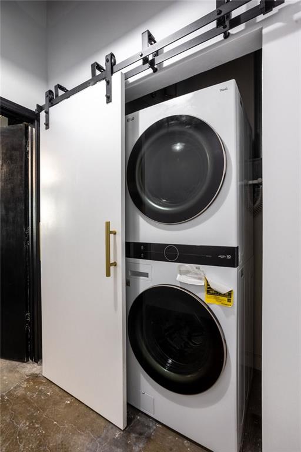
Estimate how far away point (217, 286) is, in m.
1.050
